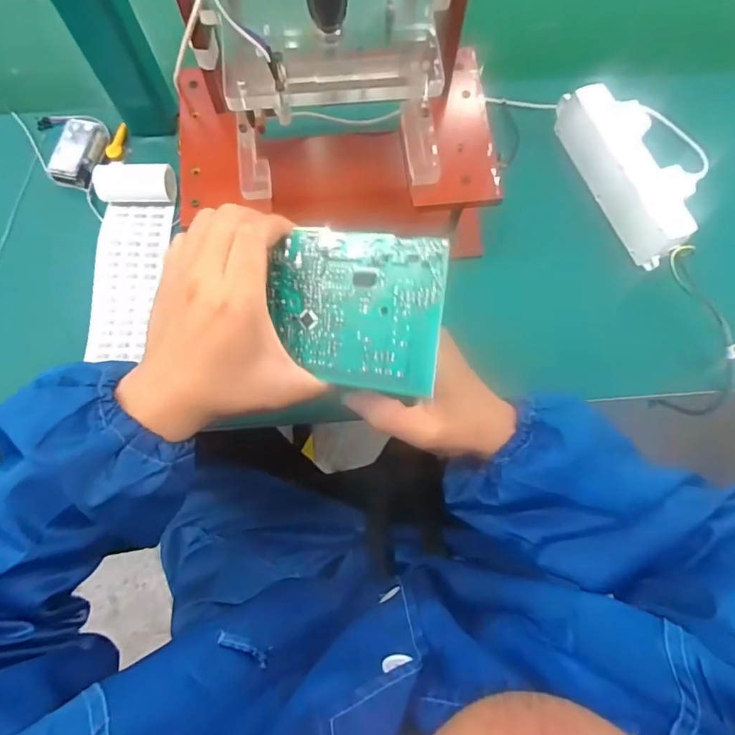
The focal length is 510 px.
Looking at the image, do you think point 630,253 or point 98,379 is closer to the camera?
point 98,379

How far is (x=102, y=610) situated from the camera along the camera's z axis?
107.2 centimetres

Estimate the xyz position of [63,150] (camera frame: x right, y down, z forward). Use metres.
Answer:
(-0.299, -0.213, 0.500)

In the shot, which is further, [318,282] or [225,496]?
[225,496]

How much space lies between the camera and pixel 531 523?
346 mm

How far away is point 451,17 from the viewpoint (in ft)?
1.176

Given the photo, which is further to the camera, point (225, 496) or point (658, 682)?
point (225, 496)

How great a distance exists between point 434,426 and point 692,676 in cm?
18.3

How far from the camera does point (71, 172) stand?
50.3 cm

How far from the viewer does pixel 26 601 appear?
290 millimetres

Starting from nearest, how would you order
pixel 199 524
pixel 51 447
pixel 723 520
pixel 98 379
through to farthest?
pixel 51 447 → pixel 98 379 → pixel 723 520 → pixel 199 524

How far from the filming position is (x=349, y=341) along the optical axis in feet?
0.997

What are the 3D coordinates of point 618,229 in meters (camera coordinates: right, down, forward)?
(0.241, -0.133, 0.488)

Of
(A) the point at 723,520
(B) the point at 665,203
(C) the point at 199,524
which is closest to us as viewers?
(A) the point at 723,520

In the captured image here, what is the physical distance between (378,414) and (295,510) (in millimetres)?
272

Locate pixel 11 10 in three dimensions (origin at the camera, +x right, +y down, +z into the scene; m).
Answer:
(-0.480, -0.481, 0.688)

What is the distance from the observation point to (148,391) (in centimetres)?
29.9

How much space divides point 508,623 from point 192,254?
1.030 feet

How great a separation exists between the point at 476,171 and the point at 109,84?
333mm

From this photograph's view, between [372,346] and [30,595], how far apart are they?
0.799 feet

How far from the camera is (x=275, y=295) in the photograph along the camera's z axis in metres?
0.321

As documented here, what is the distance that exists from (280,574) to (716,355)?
45.2cm

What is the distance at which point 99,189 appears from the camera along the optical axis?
19.00 inches
